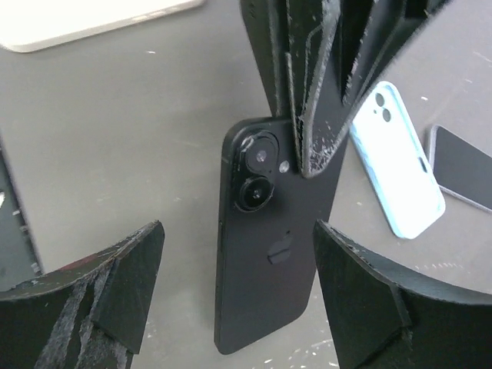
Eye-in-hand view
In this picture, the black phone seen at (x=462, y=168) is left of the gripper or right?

Right.

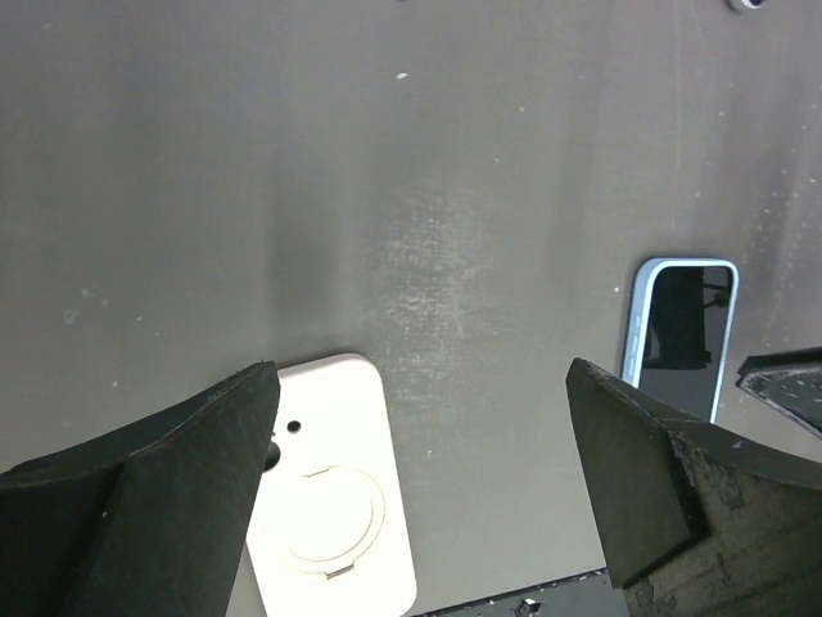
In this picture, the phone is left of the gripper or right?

Right.

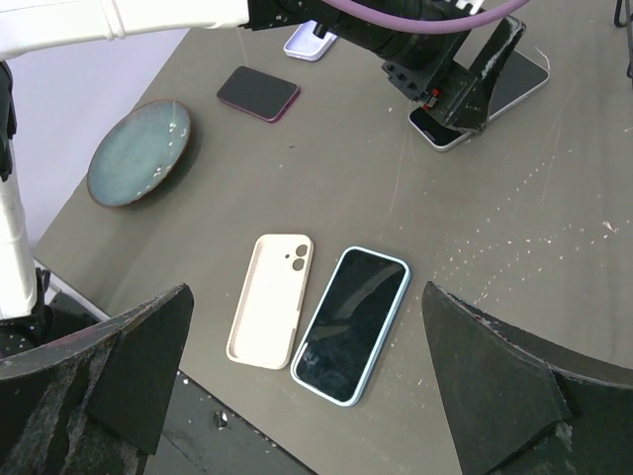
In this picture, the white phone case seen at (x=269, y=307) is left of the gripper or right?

Left.

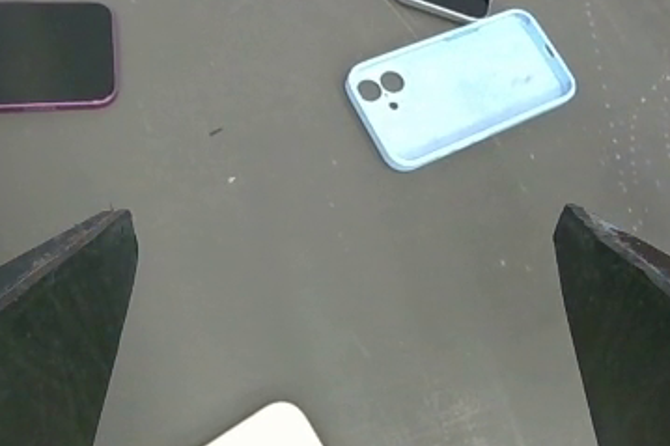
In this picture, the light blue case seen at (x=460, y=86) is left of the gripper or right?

Right.

